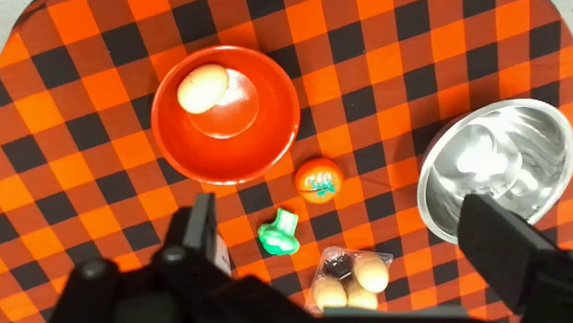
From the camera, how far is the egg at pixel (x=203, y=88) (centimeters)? About 48.5 cm.
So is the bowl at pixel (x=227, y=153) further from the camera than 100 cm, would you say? No.
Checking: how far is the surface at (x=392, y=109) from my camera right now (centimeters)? About 57.6 cm.
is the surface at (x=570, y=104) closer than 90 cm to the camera Yes.
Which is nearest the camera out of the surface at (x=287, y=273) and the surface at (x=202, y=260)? The surface at (x=202, y=260).
